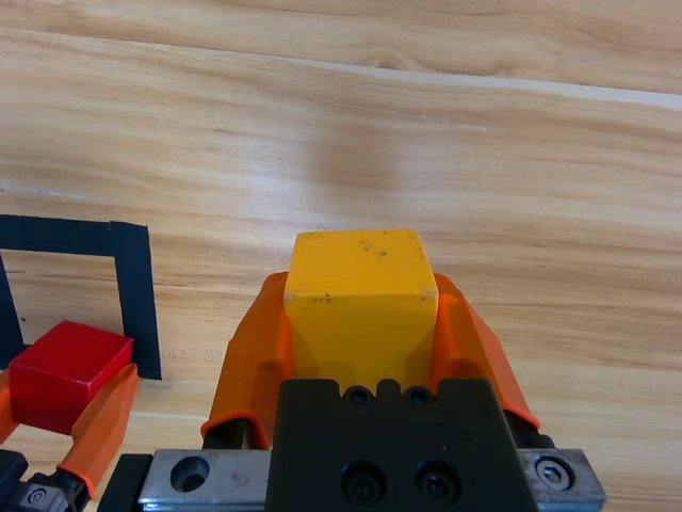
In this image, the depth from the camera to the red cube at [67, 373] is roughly 20.7 cm.
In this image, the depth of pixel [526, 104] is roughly 19.6 cm.
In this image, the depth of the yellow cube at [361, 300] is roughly 11.1 cm.
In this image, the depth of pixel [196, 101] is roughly 19.5 cm.
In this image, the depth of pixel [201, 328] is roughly 24.7 cm.
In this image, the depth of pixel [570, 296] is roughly 23.9 cm.
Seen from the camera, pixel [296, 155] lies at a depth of 20.6 cm.
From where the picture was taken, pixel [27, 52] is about 18.7 cm away.
